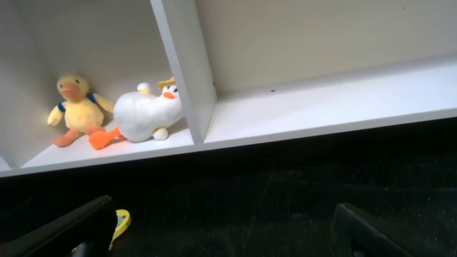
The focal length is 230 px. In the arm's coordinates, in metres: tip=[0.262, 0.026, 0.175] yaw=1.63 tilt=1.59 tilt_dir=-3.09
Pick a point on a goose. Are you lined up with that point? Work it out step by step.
Goose: pixel (146, 114)
Spot straight below the gripper: below the picture
Error right in the picture ≈ -0.129 m
Error up in the picture ≈ 0.232 m
Picture right, in the arm's axes = (cos(yaw), sin(yaw)) = (cos(1.63), sin(1.63)) = (-0.059, 0.998)
Picture up, in the arm's axes = (-sin(yaw), cos(yaw)) = (-0.998, -0.059)
Move = error right × picture right + error up × picture up = -0.129 × (-0.059, 0.998) + 0.232 × (-0.998, -0.059) = (-0.224, -0.142) m
Target = tip + move = (0.262, 0.026) + (-0.224, -0.142) = (0.038, -0.116) m
Distance to move = √((-0.224)² + (-0.142)²) = 0.265 m
Lined up (within 0.02 m)? 0.265 ≥ 0.02, so no
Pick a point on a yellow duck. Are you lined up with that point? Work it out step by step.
Yellow duck: pixel (71, 103)
Spot straight below the gripper: below the picture
Error right in the picture ≈ -0.300 m
Error up in the picture ≈ 0.321 m
Picture right, in the arm's axes = (cos(yaw), sin(yaw)) = (cos(1.63), sin(1.63)) = (-0.059, 0.998)
Picture up, in the arm's axes = (-sin(yaw), cos(yaw)) = (-0.998, -0.059)
Move = error right × picture right + error up × picture up = -0.300 × (-0.059, 0.998) + 0.321 × (-0.998, -0.059) = (-0.303, -0.318) m
Target = tip + move = (0.262, 0.026) + (-0.303, -0.318) = (-0.041, -0.292) m
Distance to move = √((-0.303)² + (-0.318)²) = 0.439 m
Lined up (within 0.02 m)? 0.439 ≥ 0.02, so no
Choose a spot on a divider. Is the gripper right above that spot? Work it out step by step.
Divider: pixel (181, 65)
Spot straight below the gripper: below the picture
Error right in the picture ≈ -0.053 m
Error up in the picture ≈ 0.207 m
Picture right, in the arm's axes = (cos(yaw), sin(yaw)) = (cos(1.63), sin(1.63)) = (-0.059, 0.998)
Picture up, in the arm's axes = (-sin(yaw), cos(yaw)) = (-0.998, -0.059)
Move = error right × picture right + error up × picture up = -0.053 × (-0.059, 0.998) + 0.207 × (-0.998, -0.059) = (-0.203, -0.065) m
Target = tip + move = (0.262, 0.026) + (-0.203, -0.065) = (0.059, -0.039) m
Distance to move = √((-0.203)² + (-0.065)²) = 0.213 m
Lined up (within 0.02 m)? 0.213 ≥ 0.02, so no
